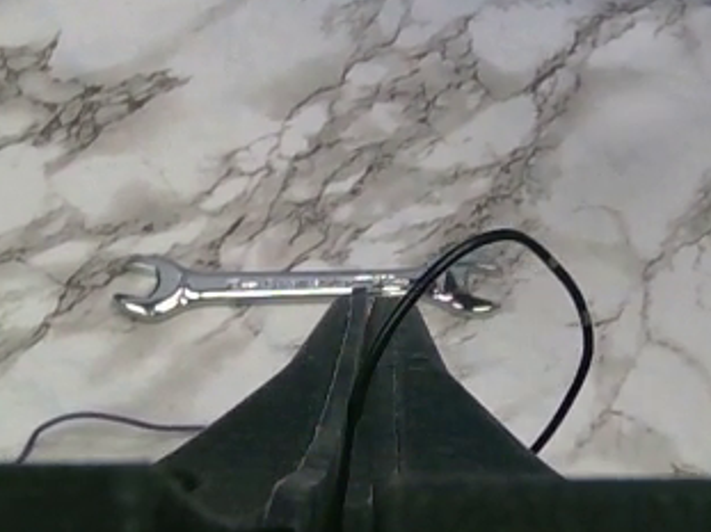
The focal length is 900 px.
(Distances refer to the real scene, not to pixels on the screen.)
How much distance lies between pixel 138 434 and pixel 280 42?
19.3cm

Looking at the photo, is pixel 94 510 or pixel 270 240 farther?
pixel 270 240

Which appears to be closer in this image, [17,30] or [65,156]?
[65,156]

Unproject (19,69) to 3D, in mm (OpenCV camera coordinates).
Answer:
(-138, -81, 373)

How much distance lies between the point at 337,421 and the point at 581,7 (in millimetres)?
424

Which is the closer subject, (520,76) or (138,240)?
(138,240)

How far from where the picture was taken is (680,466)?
343mm

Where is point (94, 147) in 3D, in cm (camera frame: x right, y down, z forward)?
(-10.3, -4.8, 36.2)

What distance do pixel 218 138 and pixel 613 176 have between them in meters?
0.182

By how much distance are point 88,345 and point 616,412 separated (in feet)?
0.655

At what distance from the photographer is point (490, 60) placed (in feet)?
1.423

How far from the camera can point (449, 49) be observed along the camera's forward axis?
43.2 cm

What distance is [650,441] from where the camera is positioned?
1.136 feet

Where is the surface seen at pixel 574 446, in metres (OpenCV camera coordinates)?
(0.083, 0.068, 0.339)

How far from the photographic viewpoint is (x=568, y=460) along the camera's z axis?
0.335 metres

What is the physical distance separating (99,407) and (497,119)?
0.715ft

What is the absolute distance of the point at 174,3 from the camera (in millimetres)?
409

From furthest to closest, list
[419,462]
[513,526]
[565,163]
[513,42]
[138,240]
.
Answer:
[513,42] → [565,163] → [138,240] → [419,462] → [513,526]

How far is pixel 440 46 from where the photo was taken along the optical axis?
0.432 meters

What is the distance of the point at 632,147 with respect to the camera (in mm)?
425

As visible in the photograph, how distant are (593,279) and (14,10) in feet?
0.901

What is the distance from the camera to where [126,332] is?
32.6cm

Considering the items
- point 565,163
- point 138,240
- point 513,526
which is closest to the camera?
point 513,526
